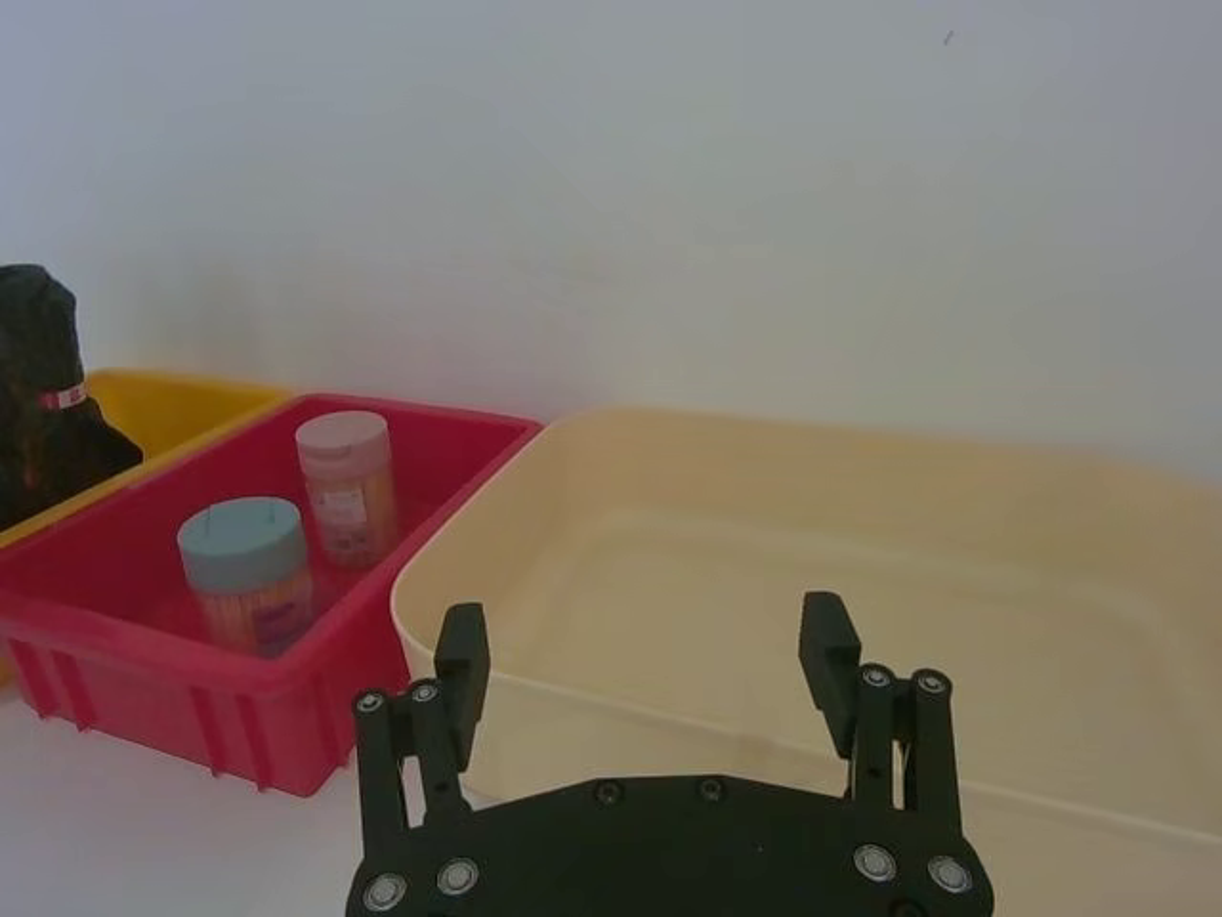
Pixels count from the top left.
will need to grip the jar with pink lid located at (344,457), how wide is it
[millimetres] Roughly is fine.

46 mm.

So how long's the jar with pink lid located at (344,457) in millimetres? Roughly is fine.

89 mm.

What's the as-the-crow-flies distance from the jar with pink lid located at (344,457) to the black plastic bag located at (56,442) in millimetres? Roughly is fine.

194 mm.

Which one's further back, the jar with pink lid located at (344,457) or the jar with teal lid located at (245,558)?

The jar with pink lid.

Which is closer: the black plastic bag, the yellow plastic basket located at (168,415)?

The black plastic bag.

